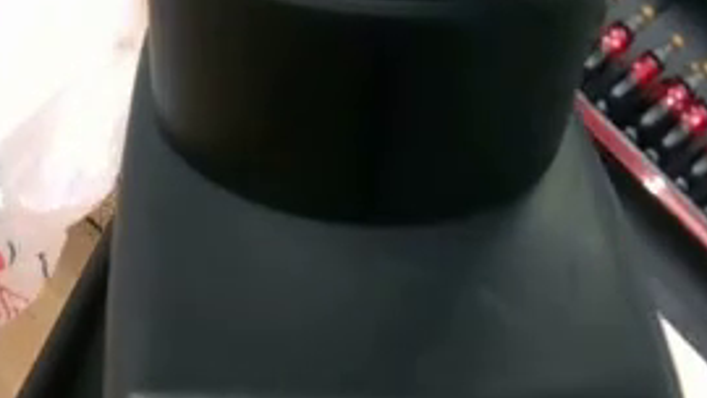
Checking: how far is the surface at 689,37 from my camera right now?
It's about 81 inches away.
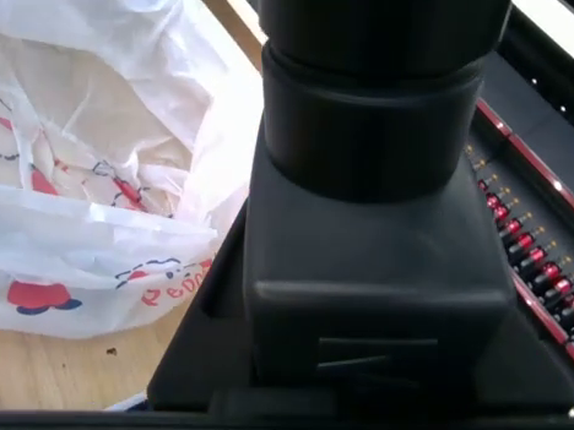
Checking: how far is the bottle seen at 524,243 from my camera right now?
It's about 71 inches away.
